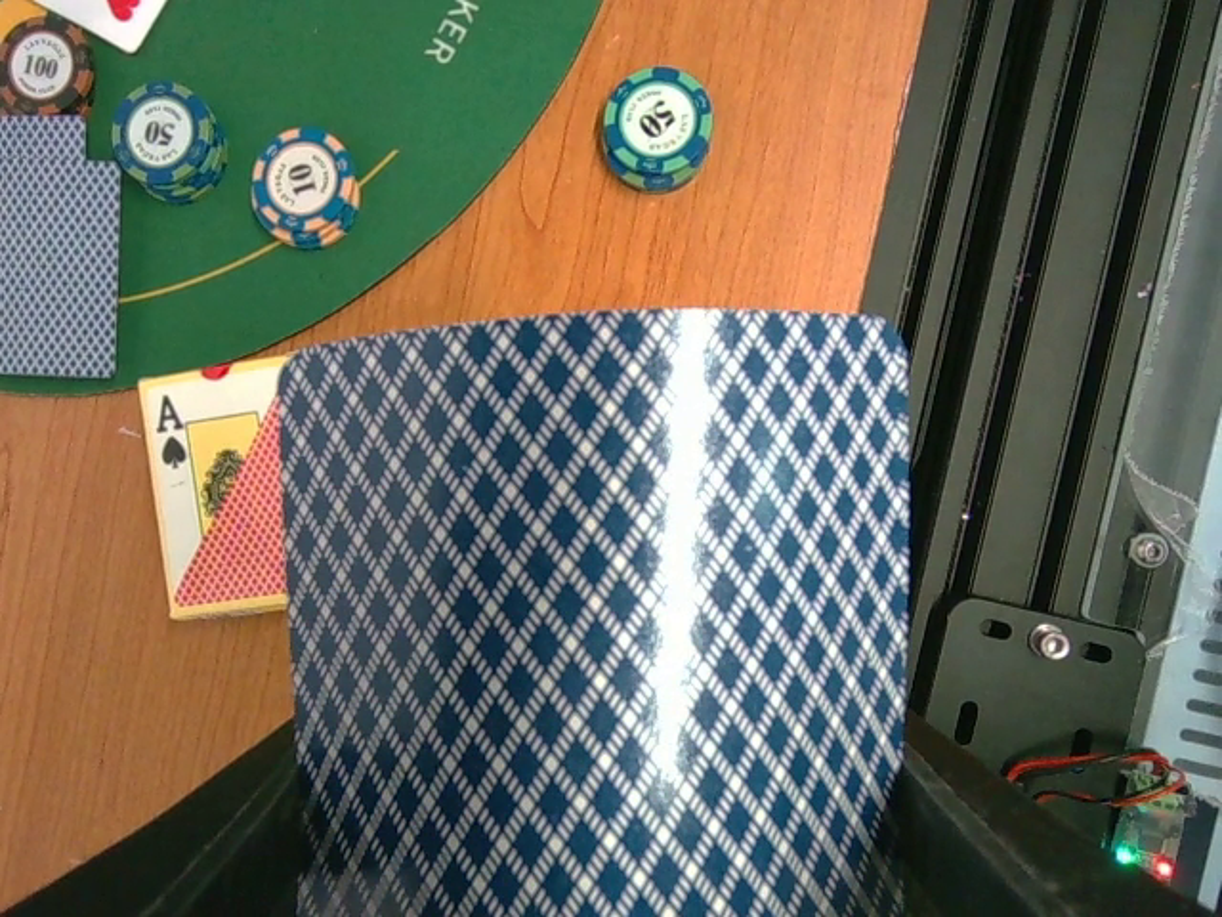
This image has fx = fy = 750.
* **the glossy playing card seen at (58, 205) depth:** 12 inches
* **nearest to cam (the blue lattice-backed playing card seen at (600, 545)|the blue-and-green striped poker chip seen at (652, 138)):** the blue lattice-backed playing card
